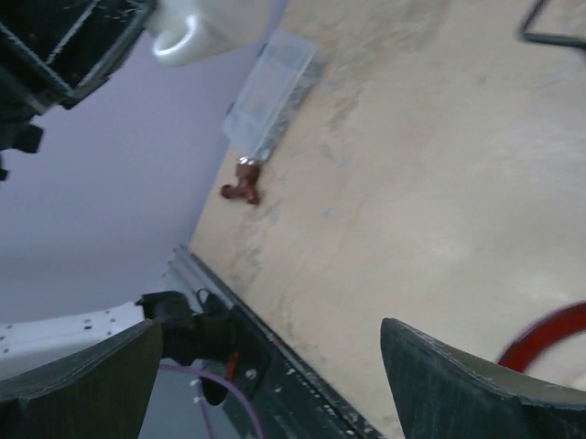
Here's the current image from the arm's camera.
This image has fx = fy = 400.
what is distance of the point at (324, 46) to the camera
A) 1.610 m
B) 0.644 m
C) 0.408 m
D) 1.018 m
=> B
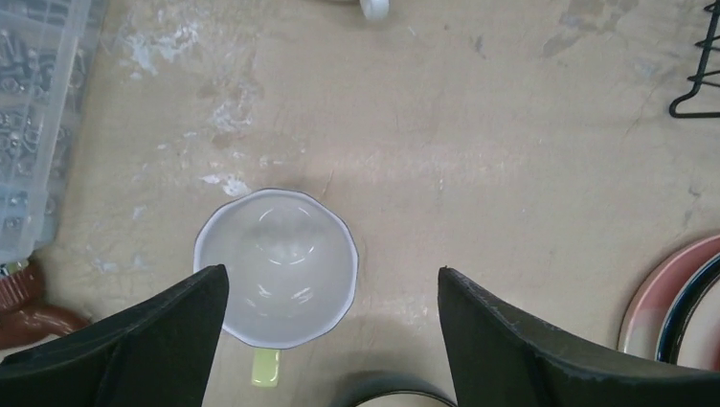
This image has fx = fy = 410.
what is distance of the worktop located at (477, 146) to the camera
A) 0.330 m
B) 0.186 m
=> A
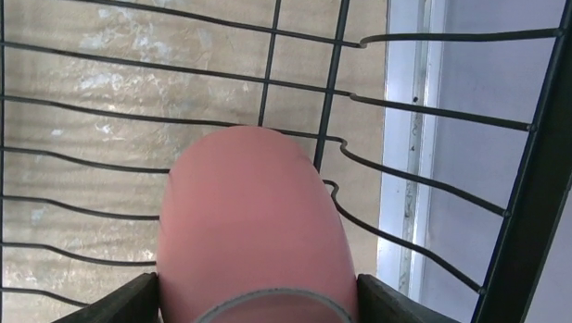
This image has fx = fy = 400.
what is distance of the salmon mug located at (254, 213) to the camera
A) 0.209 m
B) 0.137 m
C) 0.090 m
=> B
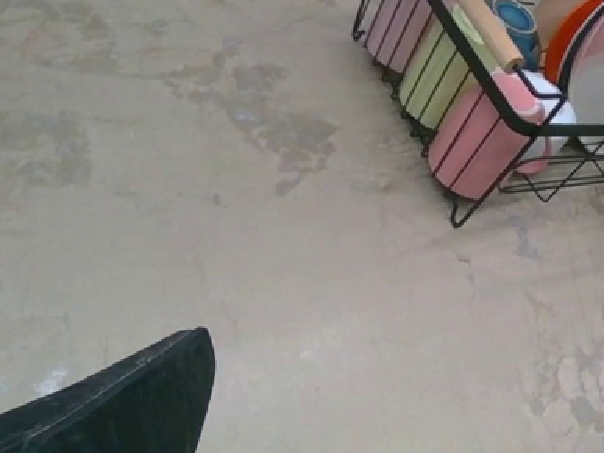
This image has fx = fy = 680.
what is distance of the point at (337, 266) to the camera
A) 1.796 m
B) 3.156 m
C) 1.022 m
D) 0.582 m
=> D
